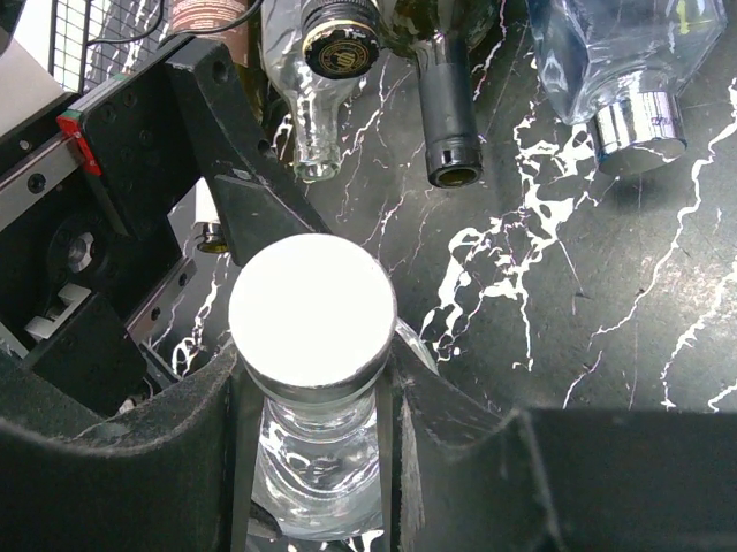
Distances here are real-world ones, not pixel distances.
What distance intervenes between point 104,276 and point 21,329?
35mm

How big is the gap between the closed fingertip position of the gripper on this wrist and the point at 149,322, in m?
0.091

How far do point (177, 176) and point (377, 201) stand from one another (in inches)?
6.98

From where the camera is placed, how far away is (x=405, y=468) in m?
0.084

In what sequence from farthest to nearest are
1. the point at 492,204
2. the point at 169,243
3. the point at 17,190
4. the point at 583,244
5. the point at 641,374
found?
the point at 492,204, the point at 583,244, the point at 641,374, the point at 169,243, the point at 17,190

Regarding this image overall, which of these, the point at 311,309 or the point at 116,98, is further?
the point at 116,98

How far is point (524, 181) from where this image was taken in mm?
292

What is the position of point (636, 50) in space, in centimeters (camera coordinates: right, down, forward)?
(10.6, -9.0, 20.2)

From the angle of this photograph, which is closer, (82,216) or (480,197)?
(82,216)

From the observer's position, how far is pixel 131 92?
157 mm

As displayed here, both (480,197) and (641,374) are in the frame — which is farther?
(480,197)

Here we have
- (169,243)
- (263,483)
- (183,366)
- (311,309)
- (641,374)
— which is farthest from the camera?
(183,366)

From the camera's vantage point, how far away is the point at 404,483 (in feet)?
0.276

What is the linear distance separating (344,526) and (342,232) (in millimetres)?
216

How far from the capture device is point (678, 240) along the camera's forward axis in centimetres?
24.7

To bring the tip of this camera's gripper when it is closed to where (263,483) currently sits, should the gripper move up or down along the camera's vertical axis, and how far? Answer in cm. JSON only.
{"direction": "down", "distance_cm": 5.0}

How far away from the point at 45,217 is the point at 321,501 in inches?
5.16

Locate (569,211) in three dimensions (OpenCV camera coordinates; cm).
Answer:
(10.9, -3.5, 27.7)

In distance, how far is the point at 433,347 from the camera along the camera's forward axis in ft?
1.008

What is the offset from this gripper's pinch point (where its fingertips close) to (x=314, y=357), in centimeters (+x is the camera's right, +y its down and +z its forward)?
(0.4, -0.4, -5.4)

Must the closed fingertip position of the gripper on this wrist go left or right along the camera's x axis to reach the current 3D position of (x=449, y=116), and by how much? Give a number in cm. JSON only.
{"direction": "right", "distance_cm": 5.6}

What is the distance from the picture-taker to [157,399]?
8.9 centimetres

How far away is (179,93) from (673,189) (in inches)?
9.13

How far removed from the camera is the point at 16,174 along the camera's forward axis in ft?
0.446

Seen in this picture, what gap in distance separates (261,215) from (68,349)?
84mm

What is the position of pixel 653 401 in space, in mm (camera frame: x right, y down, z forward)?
(136, 60, 243)

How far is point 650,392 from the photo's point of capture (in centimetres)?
24.4
